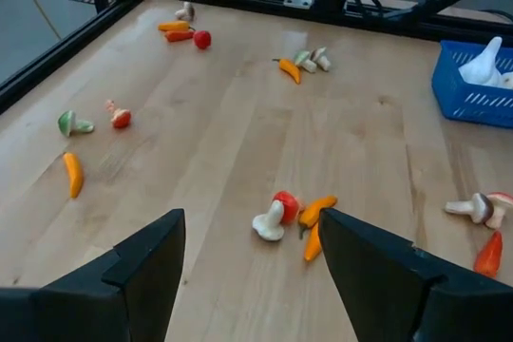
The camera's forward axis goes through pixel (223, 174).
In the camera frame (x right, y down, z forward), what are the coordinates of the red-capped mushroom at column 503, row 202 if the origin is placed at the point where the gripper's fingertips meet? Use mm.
(253, 8, 176)
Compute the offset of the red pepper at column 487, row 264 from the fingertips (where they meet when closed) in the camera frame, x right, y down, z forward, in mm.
(215, 58, 149)
